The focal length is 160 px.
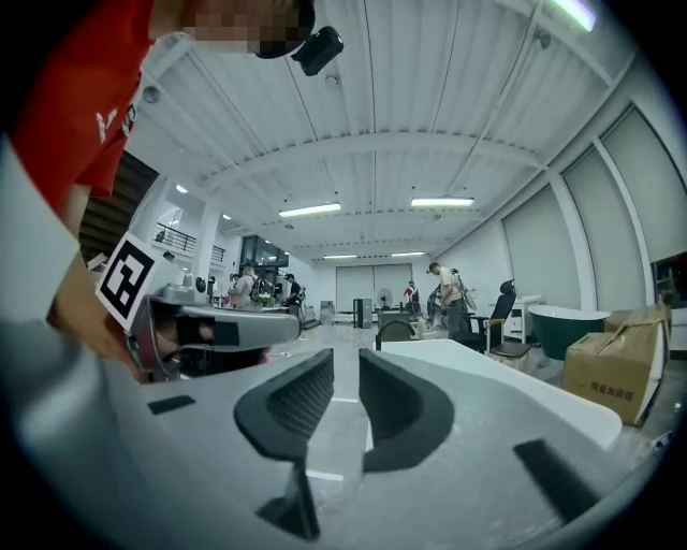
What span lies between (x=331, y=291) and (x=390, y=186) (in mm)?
3401

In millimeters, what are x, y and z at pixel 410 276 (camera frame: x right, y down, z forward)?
(2033, 186, 4909)

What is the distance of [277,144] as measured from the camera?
1775mm

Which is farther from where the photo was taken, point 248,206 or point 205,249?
point 248,206

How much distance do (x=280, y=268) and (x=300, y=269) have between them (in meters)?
0.634

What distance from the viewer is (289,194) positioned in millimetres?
2912

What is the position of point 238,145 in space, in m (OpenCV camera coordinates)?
(-1.475, -1.723, 1.659)

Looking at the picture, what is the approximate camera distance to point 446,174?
7.368 ft

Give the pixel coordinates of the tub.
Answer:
[566,335]

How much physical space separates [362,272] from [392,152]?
139.36 inches

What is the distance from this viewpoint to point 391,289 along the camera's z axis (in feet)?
16.236

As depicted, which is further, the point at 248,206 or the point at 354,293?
the point at 354,293

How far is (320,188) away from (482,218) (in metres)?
3.802

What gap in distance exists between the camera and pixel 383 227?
4178 millimetres

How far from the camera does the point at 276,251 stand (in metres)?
4.747

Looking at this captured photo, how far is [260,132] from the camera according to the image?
154.1cm

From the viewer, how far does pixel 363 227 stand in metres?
4.191

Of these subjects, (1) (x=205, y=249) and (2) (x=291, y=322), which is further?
(1) (x=205, y=249)
